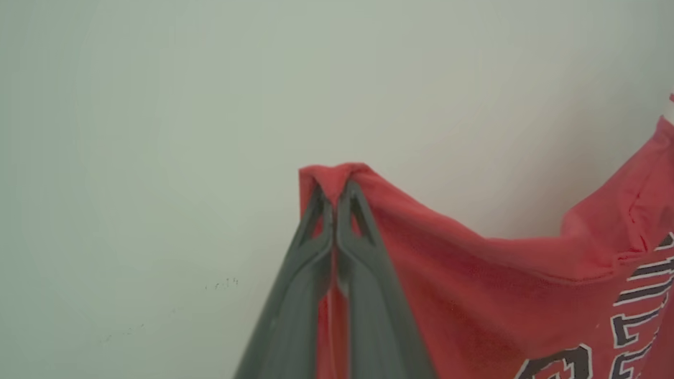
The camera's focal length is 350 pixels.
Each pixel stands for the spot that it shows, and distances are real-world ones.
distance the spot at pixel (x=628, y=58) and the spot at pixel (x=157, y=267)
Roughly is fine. about 59 centimeters
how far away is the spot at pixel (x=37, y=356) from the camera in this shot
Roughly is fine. about 19 centimeters
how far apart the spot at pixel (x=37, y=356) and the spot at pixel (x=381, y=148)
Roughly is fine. about 25 centimeters
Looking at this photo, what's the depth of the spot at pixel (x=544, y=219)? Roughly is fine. about 35 centimeters
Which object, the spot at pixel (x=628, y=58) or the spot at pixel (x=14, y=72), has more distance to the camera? the spot at pixel (x=628, y=58)
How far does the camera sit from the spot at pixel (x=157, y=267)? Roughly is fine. about 21 centimeters
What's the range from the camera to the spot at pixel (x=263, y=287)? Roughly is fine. about 24 centimeters
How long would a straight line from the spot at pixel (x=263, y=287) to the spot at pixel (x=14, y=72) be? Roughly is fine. about 19 centimeters
